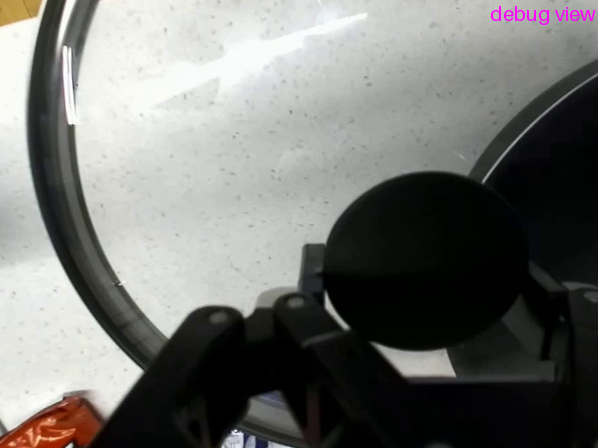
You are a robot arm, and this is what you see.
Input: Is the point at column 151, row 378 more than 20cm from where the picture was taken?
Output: No.
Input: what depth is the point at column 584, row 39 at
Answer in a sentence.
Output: Seen from the camera, the point at column 584, row 39 lies at a depth of 26.2cm.
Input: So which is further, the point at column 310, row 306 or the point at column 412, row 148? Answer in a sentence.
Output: Depth comparison of the point at column 310, row 306 and the point at column 412, row 148: the farther is the point at column 412, row 148.
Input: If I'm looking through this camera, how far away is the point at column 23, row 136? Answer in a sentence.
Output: The depth at the point at column 23, row 136 is 31.3cm.
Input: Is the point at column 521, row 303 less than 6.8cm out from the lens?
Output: No.
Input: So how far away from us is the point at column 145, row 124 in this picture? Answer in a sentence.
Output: The distance from the camera to the point at column 145, row 124 comes out to 30.3cm.
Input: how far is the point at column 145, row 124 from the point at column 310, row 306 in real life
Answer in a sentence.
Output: The point at column 310, row 306 and the point at column 145, row 124 sit about 22.4cm from each other.
